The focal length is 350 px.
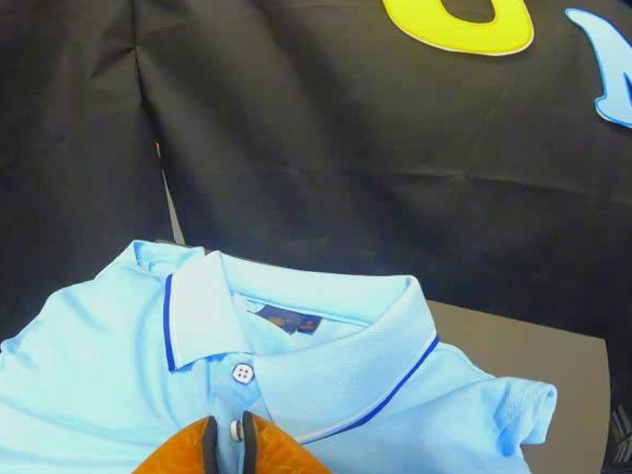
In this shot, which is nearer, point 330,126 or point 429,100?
point 429,100

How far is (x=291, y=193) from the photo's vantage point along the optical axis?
72.7cm

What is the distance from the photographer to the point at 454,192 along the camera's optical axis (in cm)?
64.7

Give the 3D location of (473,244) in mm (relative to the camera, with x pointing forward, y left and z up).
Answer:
(679, -326, -7)

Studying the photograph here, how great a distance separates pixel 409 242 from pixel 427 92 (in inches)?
13.60

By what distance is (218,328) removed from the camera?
18.1 cm

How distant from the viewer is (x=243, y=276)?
0.799 ft

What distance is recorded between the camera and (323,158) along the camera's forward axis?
0.68m

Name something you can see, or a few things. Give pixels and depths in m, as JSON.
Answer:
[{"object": "light blue polo shirt", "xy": [99, 390], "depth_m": 0.142}]

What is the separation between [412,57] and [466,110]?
0.464 feet

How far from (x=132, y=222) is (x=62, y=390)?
1.894 feet

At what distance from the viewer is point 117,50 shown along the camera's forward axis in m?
0.54

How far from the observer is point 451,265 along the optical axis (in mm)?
715

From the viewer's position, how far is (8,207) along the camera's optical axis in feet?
1.43

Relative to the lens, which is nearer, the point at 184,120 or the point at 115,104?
the point at 115,104

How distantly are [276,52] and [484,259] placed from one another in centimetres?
61.1

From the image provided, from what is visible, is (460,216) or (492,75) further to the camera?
(460,216)

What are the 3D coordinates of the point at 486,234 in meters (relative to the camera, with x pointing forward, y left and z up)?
(0.659, -0.347, 0.017)
